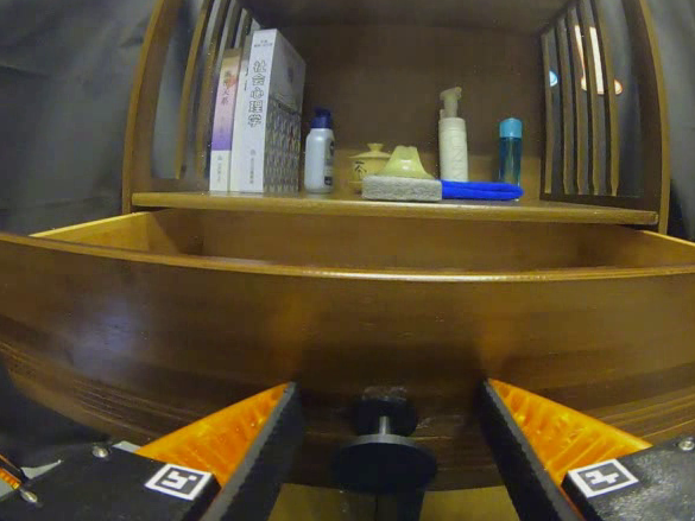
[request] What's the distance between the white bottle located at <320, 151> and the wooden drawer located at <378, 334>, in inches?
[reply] Roughly 17.0 in
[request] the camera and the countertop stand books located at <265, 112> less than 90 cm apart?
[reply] Yes
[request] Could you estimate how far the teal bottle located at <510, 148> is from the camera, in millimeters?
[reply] Roughly 527 mm
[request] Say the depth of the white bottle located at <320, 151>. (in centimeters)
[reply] Roughly 51.8 cm
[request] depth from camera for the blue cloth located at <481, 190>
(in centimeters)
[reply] Roughly 48.0 cm
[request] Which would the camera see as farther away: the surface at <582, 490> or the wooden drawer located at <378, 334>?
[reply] The wooden drawer located at <378, 334>
